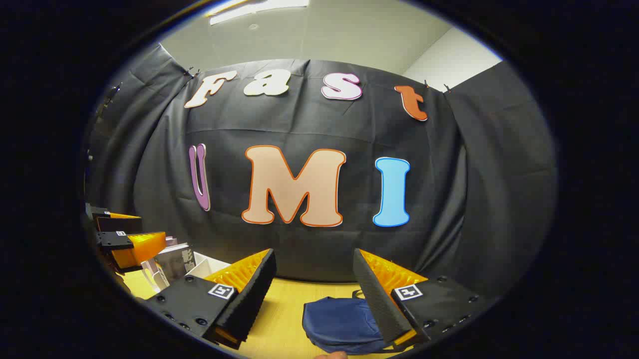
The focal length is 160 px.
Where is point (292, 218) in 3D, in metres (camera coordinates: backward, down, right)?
(-0.624, 0.159, -0.112)

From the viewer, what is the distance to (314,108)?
0.687 meters

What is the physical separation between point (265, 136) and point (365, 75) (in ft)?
2.436

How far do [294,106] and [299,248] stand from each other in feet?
2.384

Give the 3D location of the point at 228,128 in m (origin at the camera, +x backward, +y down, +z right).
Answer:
(-0.633, -0.301, -0.436)

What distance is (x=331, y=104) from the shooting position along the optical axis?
0.698m

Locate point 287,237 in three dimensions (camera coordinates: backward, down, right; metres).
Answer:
(-0.625, 0.254, -0.137)

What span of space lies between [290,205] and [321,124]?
0.425 m

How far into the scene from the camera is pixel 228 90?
65.7 cm

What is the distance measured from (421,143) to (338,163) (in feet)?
1.628

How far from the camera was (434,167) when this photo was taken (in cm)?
69.6

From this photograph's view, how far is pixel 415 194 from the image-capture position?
2.186ft

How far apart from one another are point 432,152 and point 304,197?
72.7cm

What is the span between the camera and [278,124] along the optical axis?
657 millimetres

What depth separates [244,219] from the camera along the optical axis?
0.610 metres

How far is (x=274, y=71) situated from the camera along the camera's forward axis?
691mm

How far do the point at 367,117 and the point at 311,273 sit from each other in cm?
89.8

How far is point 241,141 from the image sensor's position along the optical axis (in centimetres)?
62.9
